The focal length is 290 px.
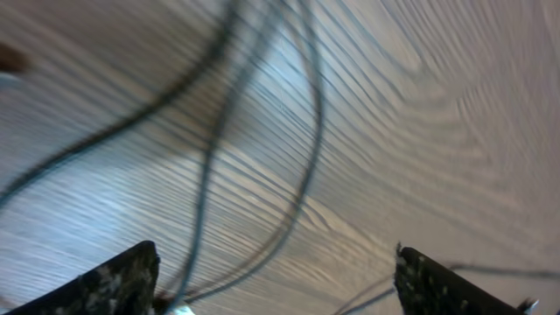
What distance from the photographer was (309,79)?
0.567 feet

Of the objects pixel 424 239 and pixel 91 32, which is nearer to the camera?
pixel 91 32

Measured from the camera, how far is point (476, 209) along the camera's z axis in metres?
0.283

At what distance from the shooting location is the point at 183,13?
13.9cm

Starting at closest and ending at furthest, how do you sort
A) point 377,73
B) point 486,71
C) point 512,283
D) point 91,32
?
point 91,32, point 377,73, point 486,71, point 512,283

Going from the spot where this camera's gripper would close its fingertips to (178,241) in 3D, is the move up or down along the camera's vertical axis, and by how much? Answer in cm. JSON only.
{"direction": "down", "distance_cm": 2.4}

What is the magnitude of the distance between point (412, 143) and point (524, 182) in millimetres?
166

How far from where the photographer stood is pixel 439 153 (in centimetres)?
23.4

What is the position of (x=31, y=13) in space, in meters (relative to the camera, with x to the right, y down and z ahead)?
(-0.108, -0.063, 0.122)

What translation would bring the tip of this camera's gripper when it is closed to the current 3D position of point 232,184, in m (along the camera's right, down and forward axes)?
(-0.031, -0.017, 0.093)

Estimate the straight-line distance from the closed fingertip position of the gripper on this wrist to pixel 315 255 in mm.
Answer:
157

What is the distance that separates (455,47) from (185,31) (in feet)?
0.584

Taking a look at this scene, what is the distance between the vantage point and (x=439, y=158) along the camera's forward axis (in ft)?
0.779

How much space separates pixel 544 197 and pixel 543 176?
3.5cm

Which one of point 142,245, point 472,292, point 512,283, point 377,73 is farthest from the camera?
point 512,283

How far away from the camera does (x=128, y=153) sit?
0.524ft

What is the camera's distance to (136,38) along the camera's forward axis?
13.7cm

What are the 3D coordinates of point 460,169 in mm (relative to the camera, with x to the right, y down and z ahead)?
(160, 9, 251)

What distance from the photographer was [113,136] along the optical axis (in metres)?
0.153

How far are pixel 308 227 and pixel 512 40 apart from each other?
0.676ft

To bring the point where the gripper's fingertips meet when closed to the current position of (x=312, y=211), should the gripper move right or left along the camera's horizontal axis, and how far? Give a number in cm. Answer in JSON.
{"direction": "right", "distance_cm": 2.6}

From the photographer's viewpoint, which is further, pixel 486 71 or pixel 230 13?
pixel 486 71

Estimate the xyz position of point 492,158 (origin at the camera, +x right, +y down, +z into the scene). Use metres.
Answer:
(0.194, 0.000, 0.258)

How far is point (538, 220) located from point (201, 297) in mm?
381

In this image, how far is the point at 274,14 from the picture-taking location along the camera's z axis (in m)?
0.151

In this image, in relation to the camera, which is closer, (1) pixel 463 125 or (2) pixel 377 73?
(2) pixel 377 73

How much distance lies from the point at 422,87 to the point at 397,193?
3.50 inches
